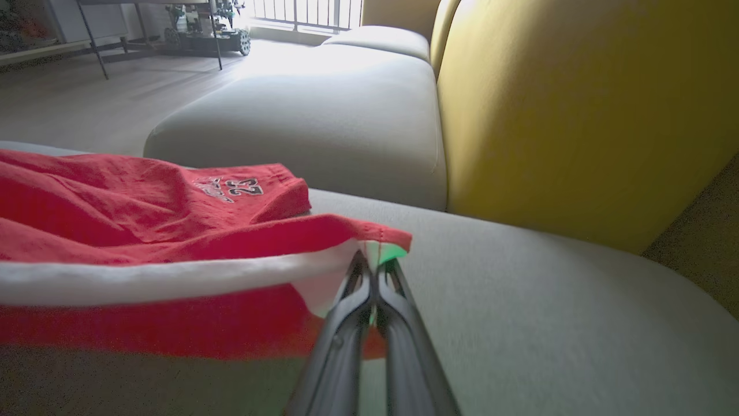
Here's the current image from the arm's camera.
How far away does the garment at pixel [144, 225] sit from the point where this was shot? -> approximately 22.3 centimeters
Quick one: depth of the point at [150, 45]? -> approximately 237.6 centimeters
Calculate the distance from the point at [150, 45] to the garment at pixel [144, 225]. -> approximately 319.9 centimeters
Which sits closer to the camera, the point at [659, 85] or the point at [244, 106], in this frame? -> the point at [659, 85]
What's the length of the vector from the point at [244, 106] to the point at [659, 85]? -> approximately 60.8 centimeters
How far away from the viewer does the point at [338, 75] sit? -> approximately 76.5 centimeters
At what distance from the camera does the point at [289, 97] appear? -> approximately 58.5 centimeters
